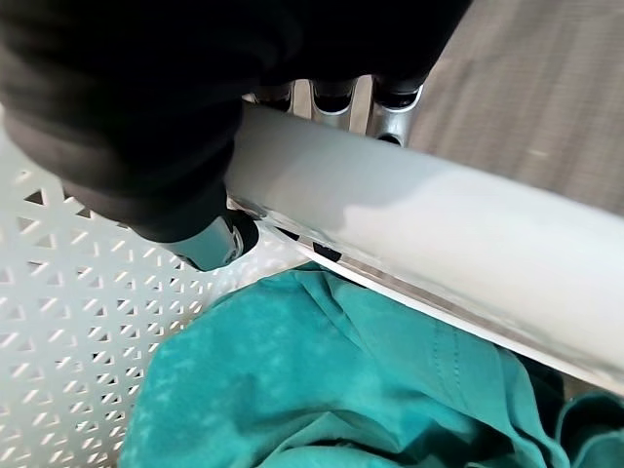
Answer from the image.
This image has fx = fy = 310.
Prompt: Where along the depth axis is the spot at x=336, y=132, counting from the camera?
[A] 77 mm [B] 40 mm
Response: [A] 77 mm

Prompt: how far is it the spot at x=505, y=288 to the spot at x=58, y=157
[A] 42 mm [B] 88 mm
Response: [B] 88 mm

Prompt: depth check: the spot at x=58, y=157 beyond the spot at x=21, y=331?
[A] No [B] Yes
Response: [A] No

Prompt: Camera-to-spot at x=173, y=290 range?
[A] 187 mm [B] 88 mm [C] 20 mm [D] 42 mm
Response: [A] 187 mm

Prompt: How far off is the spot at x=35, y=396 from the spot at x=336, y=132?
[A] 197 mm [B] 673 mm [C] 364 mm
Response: [A] 197 mm

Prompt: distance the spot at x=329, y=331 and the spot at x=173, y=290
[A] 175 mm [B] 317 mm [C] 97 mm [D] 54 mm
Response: [C] 97 mm

